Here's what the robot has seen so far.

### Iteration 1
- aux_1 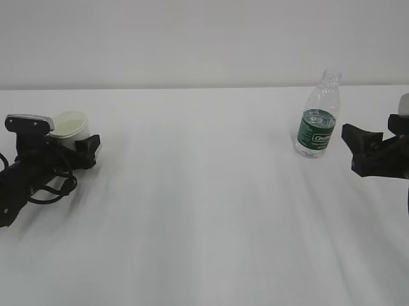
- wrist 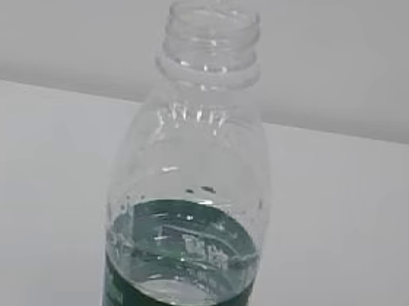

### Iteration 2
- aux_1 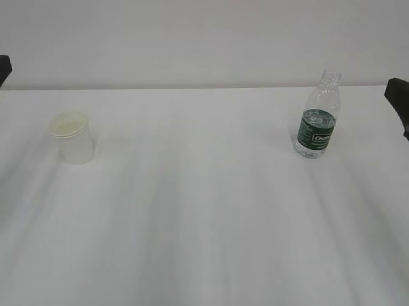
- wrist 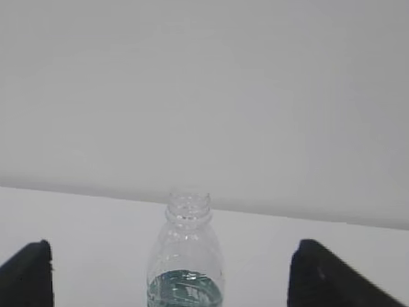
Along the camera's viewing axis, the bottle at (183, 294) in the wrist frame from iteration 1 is 24.4 cm out.
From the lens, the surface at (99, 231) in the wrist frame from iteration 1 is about 39.7 cm away.
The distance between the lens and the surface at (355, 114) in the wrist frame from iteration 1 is 53.7 cm.
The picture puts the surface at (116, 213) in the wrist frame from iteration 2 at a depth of 58.2 cm.
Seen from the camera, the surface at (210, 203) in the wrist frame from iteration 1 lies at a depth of 23.6 cm.
